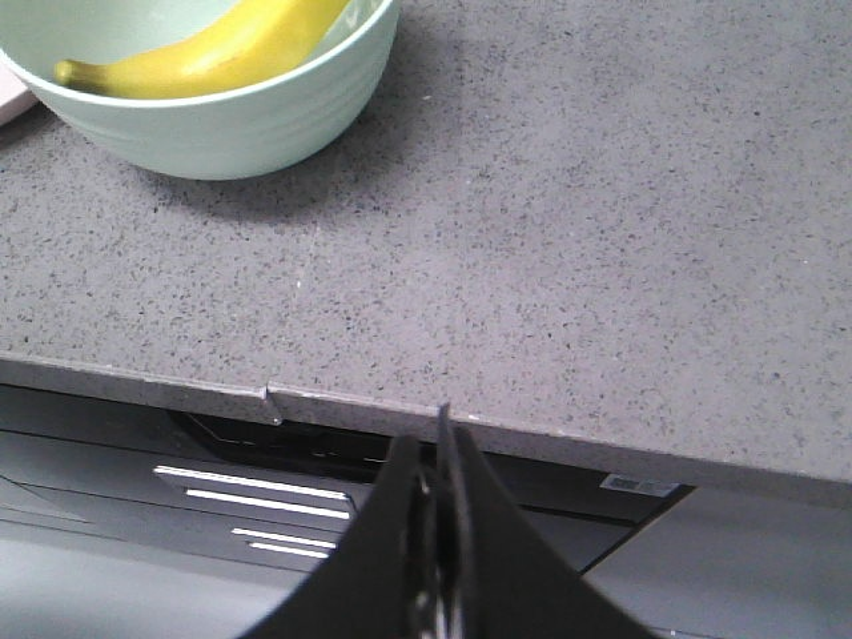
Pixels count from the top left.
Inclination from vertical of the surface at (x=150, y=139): 16 deg
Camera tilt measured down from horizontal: 61 deg
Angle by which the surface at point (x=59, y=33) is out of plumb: 17 deg
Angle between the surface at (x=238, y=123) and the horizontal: 76 deg
